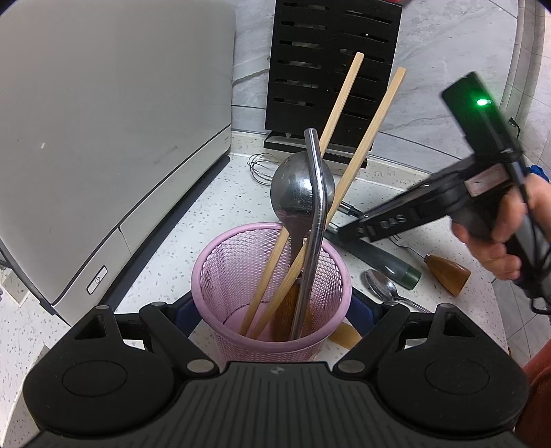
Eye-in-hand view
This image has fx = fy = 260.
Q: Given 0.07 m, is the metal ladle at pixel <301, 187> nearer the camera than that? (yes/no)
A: No
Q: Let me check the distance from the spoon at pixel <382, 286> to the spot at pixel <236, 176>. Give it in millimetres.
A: 264 mm
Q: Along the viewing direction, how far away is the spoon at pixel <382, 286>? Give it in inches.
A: 9.4 in
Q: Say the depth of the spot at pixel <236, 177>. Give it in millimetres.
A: 382 mm
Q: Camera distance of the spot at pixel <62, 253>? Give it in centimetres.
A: 13.2 cm
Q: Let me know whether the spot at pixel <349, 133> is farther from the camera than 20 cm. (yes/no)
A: Yes
